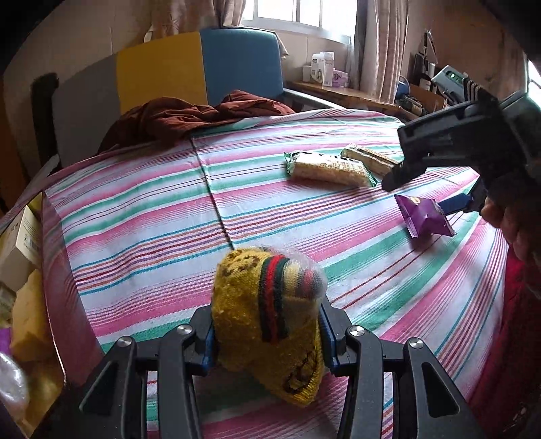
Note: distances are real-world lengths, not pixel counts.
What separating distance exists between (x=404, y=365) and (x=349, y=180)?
0.672 ft

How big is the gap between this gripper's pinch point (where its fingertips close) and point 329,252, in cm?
5.7

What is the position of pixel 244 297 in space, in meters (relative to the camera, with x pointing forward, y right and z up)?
(0.075, -0.009, -0.023)

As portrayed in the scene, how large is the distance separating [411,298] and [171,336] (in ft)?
0.509

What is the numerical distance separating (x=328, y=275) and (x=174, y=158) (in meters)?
0.259

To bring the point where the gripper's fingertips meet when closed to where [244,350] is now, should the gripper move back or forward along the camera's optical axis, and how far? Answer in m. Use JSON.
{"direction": "back", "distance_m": 0.054}

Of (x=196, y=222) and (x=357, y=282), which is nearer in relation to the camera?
(x=357, y=282)

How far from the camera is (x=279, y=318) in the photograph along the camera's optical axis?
74 mm

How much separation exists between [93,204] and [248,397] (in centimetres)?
27.0

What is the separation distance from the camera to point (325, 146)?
31.5 centimetres

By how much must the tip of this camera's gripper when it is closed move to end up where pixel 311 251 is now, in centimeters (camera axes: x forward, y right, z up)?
(2.4, 3.2, 2.3)

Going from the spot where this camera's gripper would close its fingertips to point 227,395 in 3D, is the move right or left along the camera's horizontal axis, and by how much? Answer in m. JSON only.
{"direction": "left", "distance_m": 0.021}

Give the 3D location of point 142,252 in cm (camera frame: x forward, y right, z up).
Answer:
(14.6, -10.3, -1.3)

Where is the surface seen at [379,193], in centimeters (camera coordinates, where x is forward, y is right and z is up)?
(22.5, 13.5, 5.3)

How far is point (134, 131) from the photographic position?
27.9cm

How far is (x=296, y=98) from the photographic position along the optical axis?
2.553 ft

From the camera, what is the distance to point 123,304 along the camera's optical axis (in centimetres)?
11.4

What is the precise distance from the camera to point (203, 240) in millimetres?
158

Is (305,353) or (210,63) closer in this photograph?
(305,353)

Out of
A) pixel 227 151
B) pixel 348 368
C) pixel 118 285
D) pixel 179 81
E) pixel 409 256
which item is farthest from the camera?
pixel 179 81

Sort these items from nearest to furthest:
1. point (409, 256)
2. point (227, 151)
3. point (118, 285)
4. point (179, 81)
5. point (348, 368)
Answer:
point (348, 368) < point (118, 285) < point (409, 256) < point (227, 151) < point (179, 81)

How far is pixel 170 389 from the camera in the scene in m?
0.044

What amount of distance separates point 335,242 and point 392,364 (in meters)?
0.113

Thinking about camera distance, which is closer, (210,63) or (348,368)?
(348,368)

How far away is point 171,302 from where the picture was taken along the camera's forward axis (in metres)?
0.119

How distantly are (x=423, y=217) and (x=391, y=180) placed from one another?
49mm

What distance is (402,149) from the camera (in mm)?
115
